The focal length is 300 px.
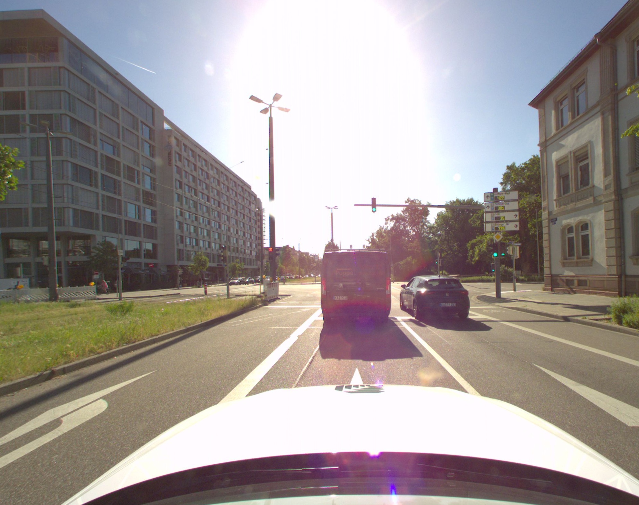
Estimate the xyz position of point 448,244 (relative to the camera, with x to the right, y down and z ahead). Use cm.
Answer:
(3119, -186, 6828)

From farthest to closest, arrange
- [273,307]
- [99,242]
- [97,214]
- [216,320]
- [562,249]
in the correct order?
[97,214] → [99,242] → [562,249] → [273,307] → [216,320]

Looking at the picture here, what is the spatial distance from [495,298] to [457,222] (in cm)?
5703

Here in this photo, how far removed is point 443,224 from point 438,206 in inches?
2307

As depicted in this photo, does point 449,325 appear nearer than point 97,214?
Yes

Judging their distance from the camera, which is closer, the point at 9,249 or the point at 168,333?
the point at 168,333

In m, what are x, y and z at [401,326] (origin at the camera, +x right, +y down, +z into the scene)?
(2.35, 2.08, 8.06)

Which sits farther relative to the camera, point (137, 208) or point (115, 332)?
point (137, 208)

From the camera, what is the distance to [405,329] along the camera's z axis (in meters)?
7.47

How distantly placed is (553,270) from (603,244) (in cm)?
388

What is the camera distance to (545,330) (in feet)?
22.3

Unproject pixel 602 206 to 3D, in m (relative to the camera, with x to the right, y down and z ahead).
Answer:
(13.74, -2.23, 12.98)

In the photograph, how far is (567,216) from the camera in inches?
604

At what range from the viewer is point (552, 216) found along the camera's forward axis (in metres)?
16.6

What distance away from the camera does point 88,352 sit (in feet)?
19.4

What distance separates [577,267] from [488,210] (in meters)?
5.65

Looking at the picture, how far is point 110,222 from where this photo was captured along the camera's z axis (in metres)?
51.3

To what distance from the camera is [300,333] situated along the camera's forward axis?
746 cm

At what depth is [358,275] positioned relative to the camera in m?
8.31

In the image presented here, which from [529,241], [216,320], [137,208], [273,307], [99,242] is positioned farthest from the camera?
[137,208]

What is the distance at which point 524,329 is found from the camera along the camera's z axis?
693 cm

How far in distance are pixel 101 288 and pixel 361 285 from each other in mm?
41319

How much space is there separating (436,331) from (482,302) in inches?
339
